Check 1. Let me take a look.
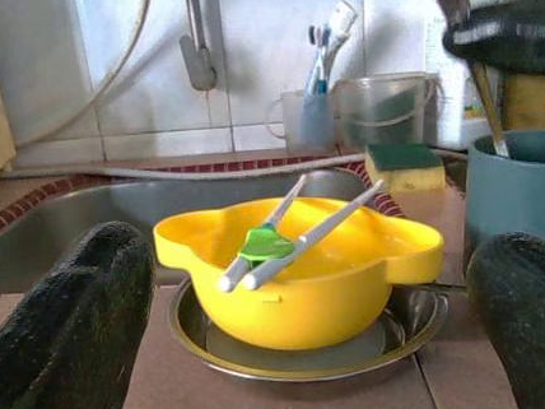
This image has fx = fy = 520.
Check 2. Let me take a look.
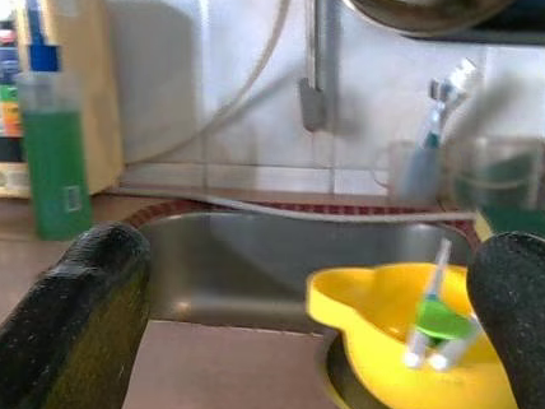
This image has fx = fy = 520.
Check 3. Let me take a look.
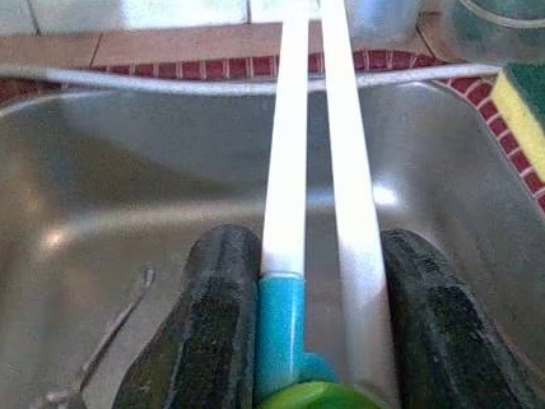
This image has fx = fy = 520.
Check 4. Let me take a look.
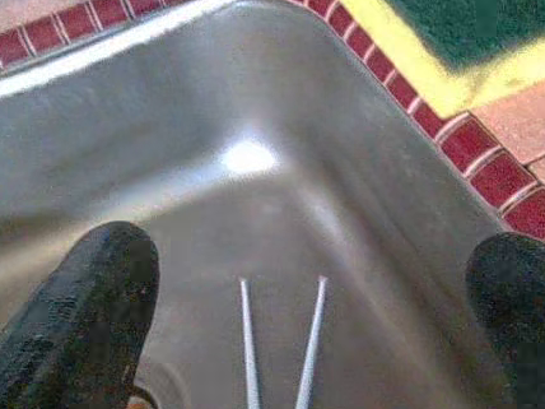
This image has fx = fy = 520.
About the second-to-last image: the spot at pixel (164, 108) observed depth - 0.422 meters
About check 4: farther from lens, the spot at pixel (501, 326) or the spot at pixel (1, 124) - The spot at pixel (1, 124)
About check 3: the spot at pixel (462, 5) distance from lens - 0.378 meters
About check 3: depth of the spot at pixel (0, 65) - 0.405 meters
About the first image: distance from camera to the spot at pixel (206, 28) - 0.701 meters
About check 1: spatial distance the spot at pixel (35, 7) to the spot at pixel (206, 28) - 0.233 meters
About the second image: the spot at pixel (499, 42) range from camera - 0.667 meters
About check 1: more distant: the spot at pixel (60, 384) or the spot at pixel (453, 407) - The spot at pixel (453, 407)
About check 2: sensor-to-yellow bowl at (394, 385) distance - 0.228 meters
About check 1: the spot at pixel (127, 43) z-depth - 0.676 meters
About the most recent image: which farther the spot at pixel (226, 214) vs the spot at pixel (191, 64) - The spot at pixel (226, 214)
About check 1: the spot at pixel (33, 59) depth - 0.716 meters
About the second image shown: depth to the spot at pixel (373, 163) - 0.732 meters
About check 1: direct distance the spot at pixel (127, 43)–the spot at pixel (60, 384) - 0.677 meters
